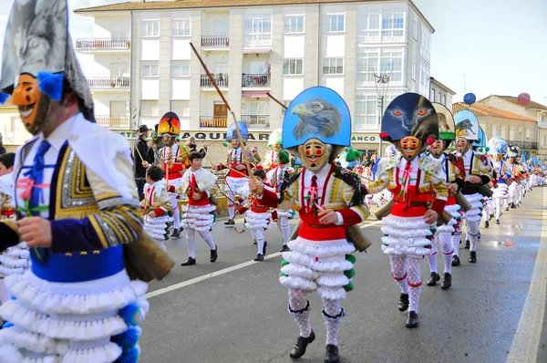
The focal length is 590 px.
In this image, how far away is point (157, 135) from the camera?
15.0m

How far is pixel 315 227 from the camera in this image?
5.29 metres

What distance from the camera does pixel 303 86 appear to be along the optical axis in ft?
153

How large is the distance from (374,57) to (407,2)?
481 centimetres

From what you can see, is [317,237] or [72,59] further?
[317,237]

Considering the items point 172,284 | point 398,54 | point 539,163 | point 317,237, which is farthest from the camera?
point 539,163

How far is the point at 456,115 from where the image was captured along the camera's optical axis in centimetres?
1071

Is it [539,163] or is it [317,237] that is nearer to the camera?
[317,237]

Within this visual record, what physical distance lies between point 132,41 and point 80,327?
49.7m

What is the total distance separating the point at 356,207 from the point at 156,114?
1806 inches

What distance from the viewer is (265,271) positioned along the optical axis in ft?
30.7

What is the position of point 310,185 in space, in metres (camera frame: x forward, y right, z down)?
(5.39, 0.34, 0.04)

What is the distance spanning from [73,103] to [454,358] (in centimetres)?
407

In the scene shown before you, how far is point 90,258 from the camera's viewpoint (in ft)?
9.56

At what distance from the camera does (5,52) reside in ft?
9.81

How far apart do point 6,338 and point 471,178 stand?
8.74 metres

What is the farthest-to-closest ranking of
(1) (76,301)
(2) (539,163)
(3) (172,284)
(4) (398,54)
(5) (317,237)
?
(2) (539,163), (4) (398,54), (3) (172,284), (5) (317,237), (1) (76,301)

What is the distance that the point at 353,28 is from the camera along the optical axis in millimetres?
46406

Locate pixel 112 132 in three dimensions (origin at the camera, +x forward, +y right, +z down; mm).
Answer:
(2979, -810, -246)

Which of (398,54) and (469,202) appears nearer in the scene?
(469,202)

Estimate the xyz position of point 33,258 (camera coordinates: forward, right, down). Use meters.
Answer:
(2.99, -1.21, 0.39)

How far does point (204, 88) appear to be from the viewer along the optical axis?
48.4 metres

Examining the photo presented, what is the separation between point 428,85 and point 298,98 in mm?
50719
